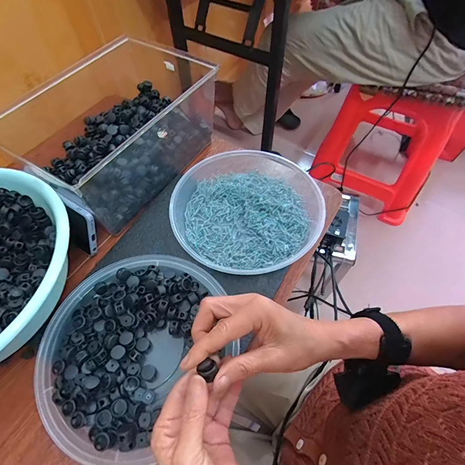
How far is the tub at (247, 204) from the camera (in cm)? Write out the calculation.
Endpoints: (169, 212), (326, 212)
Real span ≈ 25.2 cm
Span in the image = 326 − 169 = 157 px
Focal length ≈ 290 px
Depth = focal length × real span ÷ span in the image = 290 × 25.2 ÷ 157 = 46.5 cm
